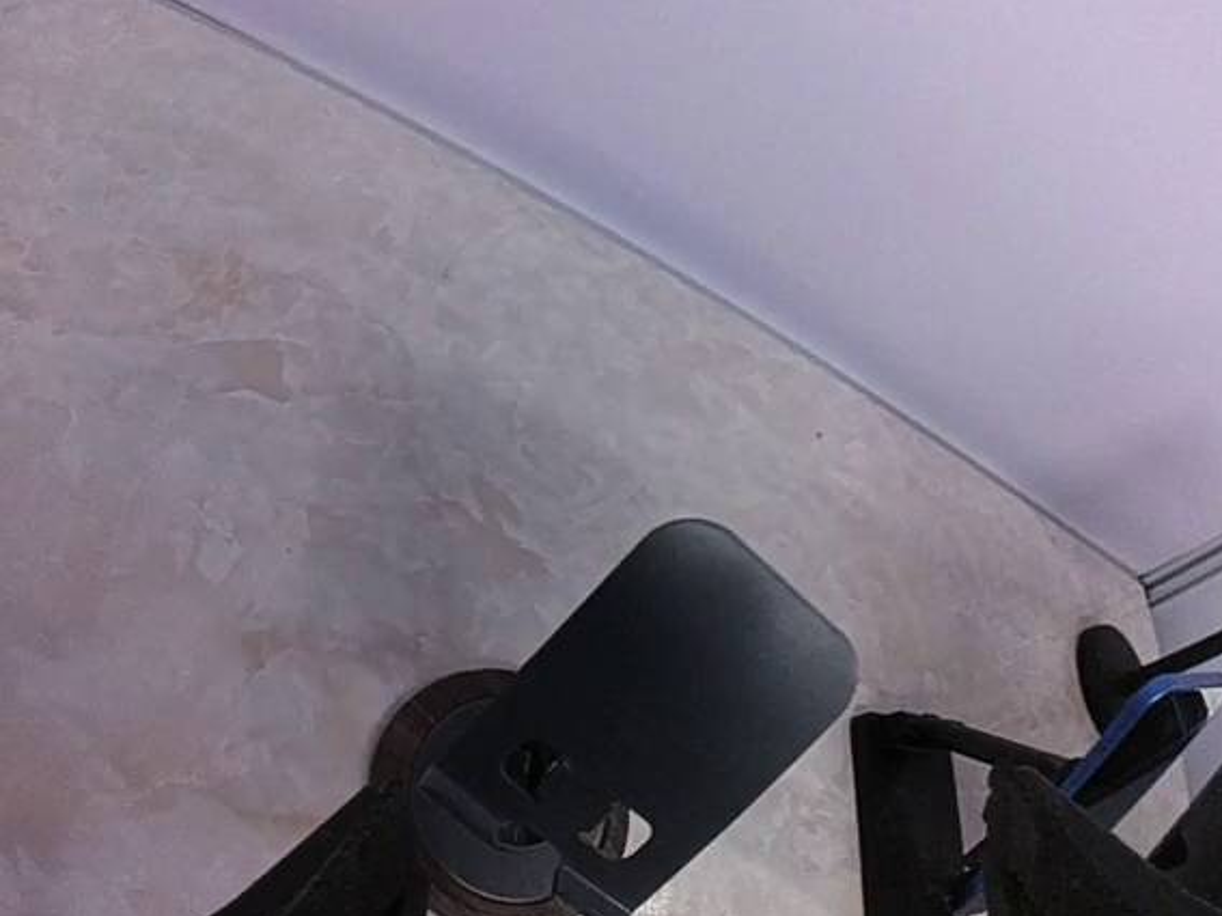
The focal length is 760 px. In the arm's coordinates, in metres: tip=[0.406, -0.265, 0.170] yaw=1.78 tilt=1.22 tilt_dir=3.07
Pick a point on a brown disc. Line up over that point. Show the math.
Brown disc: pixel (462, 906)
Spot straight below the gripper: (388, 878)
Gap right in the image: about 0.023 m
Gap up in the image: about -0.006 m
Image right, in the arm's axes = (cos(yaw), sin(yaw)) = (cos(1.78), sin(1.78)) = (-0.208, 0.978)
Image up, in the arm's axes = (-sin(yaw), cos(yaw)) = (-0.978, -0.208)
Move = gap right * image right + gap up * image up = 0.023 * (-0.208, 0.978) + (-0.006) * (-0.978, -0.208) = (0.001, 0.024) m
New position = tip + move = (0.406, -0.265) + (0.001, 0.024) = (0.407, -0.241) m
Length of the move = sqrt(0.001^2 + 0.024^2) = 0.024 m
Lined up already (within 0.02 m)? 0.024 >= 0.02, so no
